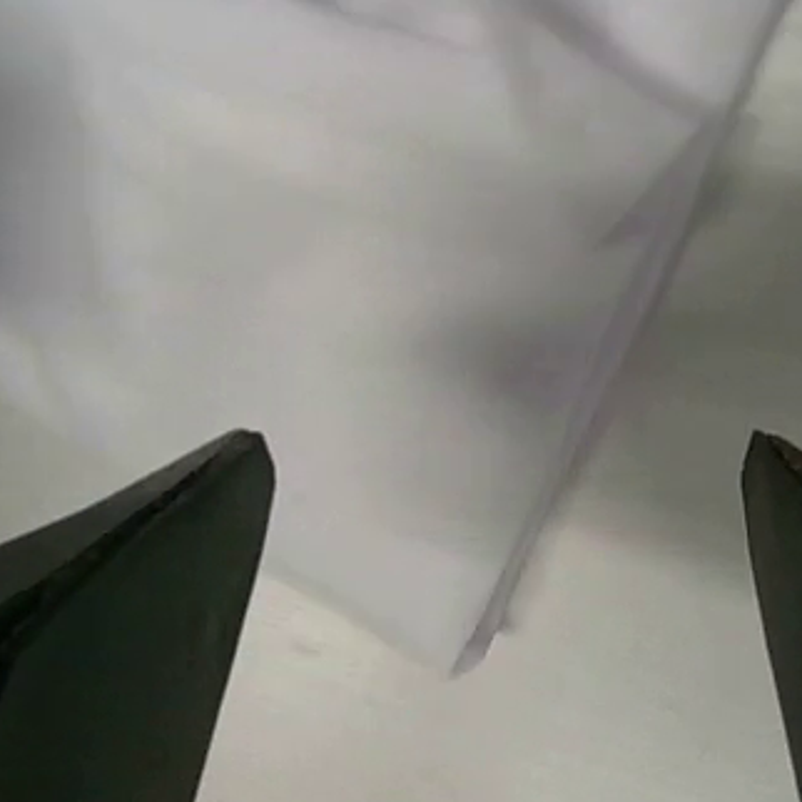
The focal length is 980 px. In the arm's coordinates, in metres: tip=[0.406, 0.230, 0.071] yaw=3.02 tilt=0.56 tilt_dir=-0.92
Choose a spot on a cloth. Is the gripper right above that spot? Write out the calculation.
Cloth: pixel (404, 13)
Where the gripper would land: (633, 303)
Error right in the picture ≈ -0.049 m
Error up in the picture ≈ 0.052 m
Picture right, in the arm's axes = (cos(yaw), sin(yaw)) = (cos(3.02), sin(3.02)) = (-0.993, 0.121)
Picture up, in the arm's axes = (-sin(yaw), cos(yaw)) = (-0.121, -0.993)
Move = error right × picture right + error up × picture up = -0.049 × (-0.993, 0.121) + 0.052 × (-0.121, -0.993) = (0.042, -0.058) m
New position = tip + move = (0.406, 0.230) + (0.042, -0.058) = (0.448, 0.172) m
Distance to move = √(0.042² + (-0.058)²) = 0.072 m
Lined up (within 0.02 m)? 0.072 ≥ 0.02, so no
